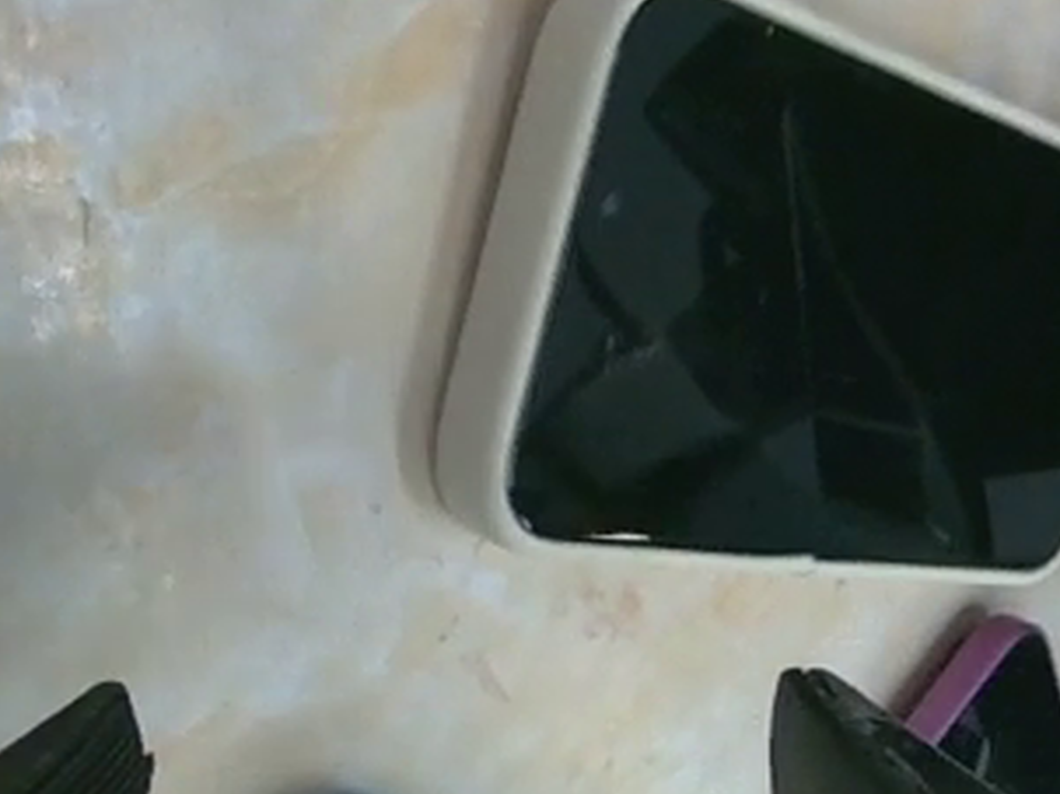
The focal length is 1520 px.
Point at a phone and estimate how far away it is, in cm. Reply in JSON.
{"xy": [813, 295], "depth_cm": 20.9}
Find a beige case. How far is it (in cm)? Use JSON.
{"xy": [596, 5], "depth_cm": 17.7}
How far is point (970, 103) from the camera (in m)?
0.22
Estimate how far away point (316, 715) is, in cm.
19.0
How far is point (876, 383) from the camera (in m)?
0.23
